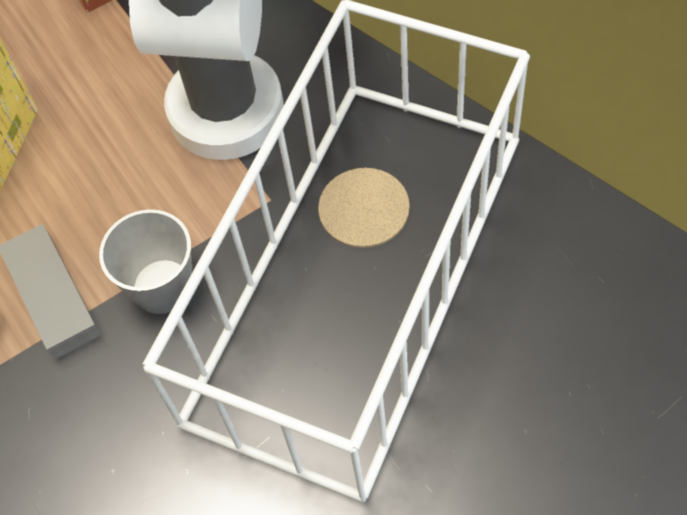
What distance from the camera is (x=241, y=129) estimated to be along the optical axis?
1.11 meters

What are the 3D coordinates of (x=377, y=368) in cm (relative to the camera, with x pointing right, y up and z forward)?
(3.1, -10.3, 101.0)

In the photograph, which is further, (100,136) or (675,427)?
(100,136)

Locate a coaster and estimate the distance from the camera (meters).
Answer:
(363,208), 1.088 meters

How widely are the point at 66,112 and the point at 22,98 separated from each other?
5.1 centimetres

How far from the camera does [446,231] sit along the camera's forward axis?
0.91m

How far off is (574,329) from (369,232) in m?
0.22

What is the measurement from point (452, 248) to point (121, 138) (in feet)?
1.22

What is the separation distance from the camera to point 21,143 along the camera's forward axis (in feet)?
3.79

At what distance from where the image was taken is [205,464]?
3.206ft

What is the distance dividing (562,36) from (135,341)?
132.6 cm

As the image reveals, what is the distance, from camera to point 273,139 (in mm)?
967

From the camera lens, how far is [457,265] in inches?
41.11

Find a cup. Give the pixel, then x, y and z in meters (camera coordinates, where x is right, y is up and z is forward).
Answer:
(148, 258), at (-0.191, -0.001, 1.068)

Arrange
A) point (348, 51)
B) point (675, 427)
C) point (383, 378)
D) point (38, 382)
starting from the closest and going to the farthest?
point (383, 378) < point (675, 427) < point (38, 382) < point (348, 51)

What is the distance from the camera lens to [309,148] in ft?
3.58

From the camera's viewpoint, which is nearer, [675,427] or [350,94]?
[675,427]

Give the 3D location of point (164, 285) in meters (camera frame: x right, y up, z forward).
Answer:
(-0.162, -0.025, 0.984)

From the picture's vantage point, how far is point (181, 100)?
1128mm
